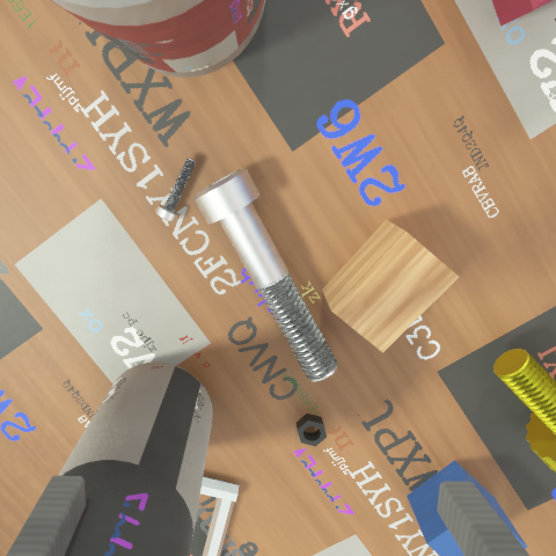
Compute the distance between the fingertips and the can seen at <143, 465>.
(A) 1.0 centimetres
(B) 1.7 centimetres
(C) 4.5 centimetres
(D) 2.8 centimetres
(C) 4.5 centimetres
lateral/vertical alignment correction for the hex key seen at <220, 512>
(A) 1.3 centimetres to the left, then 8.2 centimetres up
(B) 1.3 centimetres to the left, then 8.2 centimetres down
(B) 1.3 centimetres to the left, then 8.2 centimetres down
So is the nut seen at <314, 436> left of the fingers, or right of them?
(A) right
(B) left
(A) right
By how much should the gripper move forward to bring its tips level with the bolt seen at <176, 192>?
(A) 24.1 centimetres
(B) 8.9 centimetres
(C) 14.6 centimetres
(B) 8.9 centimetres
Suppose you drive the end effector forward by 4 centimetres. Would you still come up short of the block seen at <387, 285>?
(A) Yes
(B) No
(A) Yes
